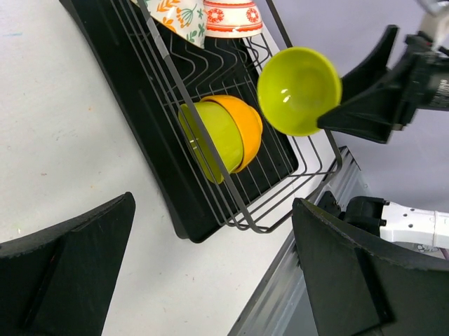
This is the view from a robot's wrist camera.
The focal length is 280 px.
**If only the left half of the picture were blacked out, would the lime green bowl at column 299, row 87 be mostly blacked out too?**
No.

**If I push the lime green bowl at column 299, row 87 from its right side, will it move toward the centre or away from the centre of the photo?**
Toward the centre.

